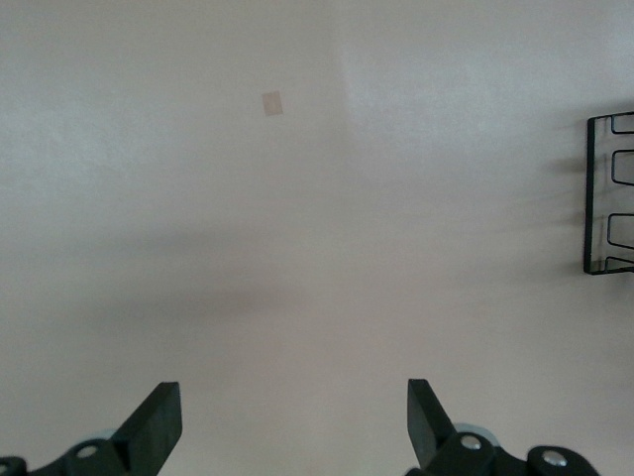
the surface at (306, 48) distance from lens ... 500 mm
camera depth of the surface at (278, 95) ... 511 mm
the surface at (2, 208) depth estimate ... 533 mm
